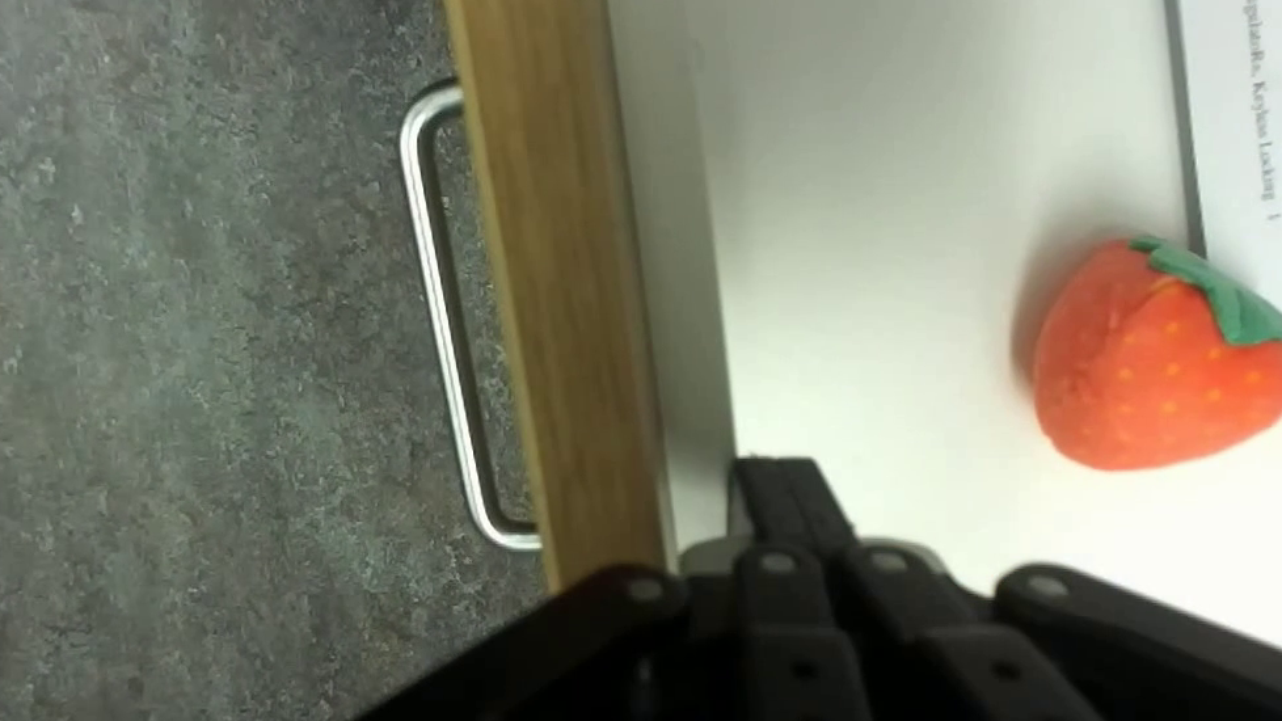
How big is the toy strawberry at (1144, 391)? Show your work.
Physical span ≈ 4.9 cm
Opposite edges: (1095, 468), (1219, 276)
Span in pixels = √((1219 - 1095)² + (468 - 276)²) = 229 px
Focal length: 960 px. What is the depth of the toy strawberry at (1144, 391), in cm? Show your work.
Distance from the camera = focal length × physical span / span in pixels = 960 × 4.9 / 229 = 20.5 cm
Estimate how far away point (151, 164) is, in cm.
99.2
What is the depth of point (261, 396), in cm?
106.9
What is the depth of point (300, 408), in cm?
107.1
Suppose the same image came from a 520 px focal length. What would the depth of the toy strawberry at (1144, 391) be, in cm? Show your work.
Distance from the camera = focal length × physical span / span in pixels = 520 × 4.9 / 229 = 11.1 cm
